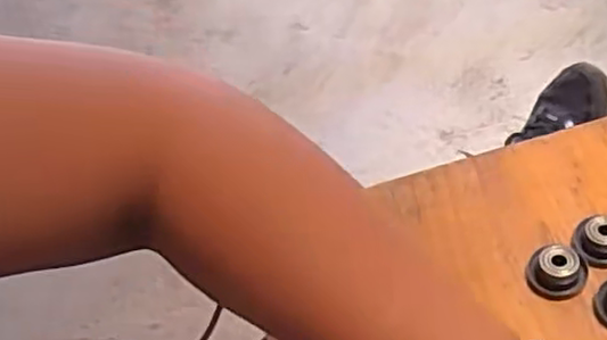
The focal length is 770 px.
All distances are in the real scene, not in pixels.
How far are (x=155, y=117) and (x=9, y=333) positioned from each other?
0.90 m

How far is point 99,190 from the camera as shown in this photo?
0.28m

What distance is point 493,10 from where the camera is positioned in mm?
1377

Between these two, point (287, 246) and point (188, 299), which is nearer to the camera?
point (287, 246)

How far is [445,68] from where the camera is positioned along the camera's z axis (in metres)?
1.28

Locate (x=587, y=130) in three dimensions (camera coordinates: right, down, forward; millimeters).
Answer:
(185, -26, 486)

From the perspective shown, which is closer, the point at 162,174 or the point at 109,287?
the point at 162,174

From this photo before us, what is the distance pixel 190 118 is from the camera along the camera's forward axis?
289mm

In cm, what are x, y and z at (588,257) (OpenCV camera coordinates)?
(16.0, 4.9, 41.6)

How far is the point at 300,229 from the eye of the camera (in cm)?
27.5

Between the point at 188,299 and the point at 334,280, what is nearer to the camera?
the point at 334,280

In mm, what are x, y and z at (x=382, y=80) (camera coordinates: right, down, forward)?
(134, -153, 1307)

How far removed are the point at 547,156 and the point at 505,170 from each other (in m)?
0.03

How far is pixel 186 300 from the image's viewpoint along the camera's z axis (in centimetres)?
110.2

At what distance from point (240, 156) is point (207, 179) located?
0.01 metres

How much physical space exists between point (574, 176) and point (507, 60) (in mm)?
847

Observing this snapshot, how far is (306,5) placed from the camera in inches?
62.41

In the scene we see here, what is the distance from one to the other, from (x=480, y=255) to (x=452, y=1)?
1042 mm

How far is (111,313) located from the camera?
1.10 meters

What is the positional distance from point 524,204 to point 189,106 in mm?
242

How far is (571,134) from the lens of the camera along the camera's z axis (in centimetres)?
48.9
